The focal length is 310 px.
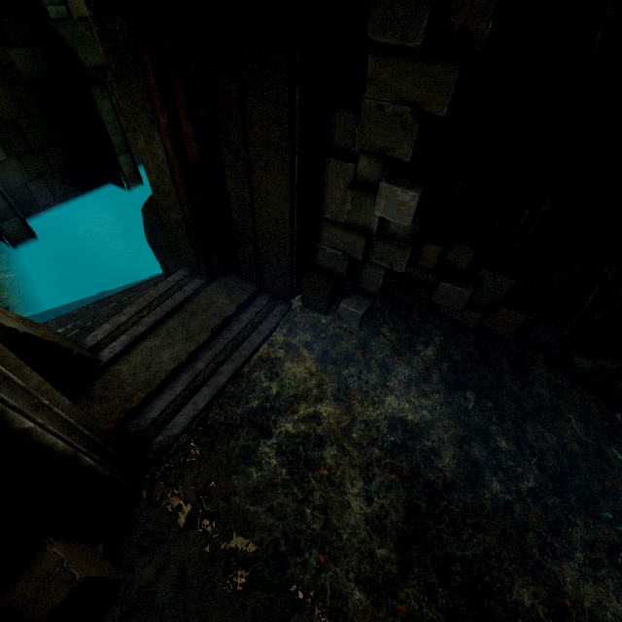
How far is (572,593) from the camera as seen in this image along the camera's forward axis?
8.16 feet

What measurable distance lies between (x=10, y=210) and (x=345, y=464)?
9193 millimetres

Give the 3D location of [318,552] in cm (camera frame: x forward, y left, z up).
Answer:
(252, -6, -196)

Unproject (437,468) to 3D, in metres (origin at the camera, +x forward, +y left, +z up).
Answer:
(3.03, -1.24, -1.54)

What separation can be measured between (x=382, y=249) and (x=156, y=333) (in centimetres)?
285

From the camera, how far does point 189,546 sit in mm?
2504

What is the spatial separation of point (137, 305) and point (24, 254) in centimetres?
598

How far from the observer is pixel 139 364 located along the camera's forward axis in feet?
11.5

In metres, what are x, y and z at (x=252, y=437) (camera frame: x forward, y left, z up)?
(3.10, 0.59, -1.27)

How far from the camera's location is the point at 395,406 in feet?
11.3

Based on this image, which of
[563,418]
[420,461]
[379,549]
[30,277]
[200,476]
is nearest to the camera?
[379,549]

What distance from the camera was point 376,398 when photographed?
347 cm

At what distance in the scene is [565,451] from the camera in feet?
10.8

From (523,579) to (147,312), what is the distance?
185 inches

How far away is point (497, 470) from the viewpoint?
10.1ft

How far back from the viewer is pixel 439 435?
3.26 m

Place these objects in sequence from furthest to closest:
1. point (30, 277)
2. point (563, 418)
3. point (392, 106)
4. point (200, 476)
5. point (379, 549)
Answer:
1. point (30, 277)
2. point (563, 418)
3. point (200, 476)
4. point (379, 549)
5. point (392, 106)

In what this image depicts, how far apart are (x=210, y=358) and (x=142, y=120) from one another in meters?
2.60

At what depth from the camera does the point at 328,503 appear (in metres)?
2.76

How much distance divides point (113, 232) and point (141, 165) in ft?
10.6

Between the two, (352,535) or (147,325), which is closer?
(352,535)

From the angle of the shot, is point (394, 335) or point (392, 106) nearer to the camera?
point (392, 106)
